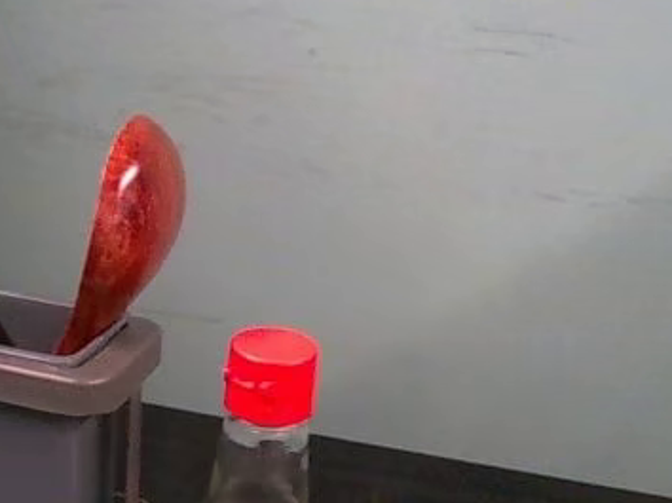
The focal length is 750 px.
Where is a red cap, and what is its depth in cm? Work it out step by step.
Position in the image: (272, 361)
Edge pixels: (266, 425), (274, 327)
Apparent size = √((274 − 266)² + (425 − 327)²) = 98 px
True size ≈ 3.2 cm
Distance = focal length × true size ÷ apparent size = 750 × 3.2 ÷ 98 = 24.5 cm
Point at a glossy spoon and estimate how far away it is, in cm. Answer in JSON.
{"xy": [141, 205], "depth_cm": 22.1}
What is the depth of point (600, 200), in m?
0.719
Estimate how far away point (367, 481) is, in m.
0.481
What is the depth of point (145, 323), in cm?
26.7
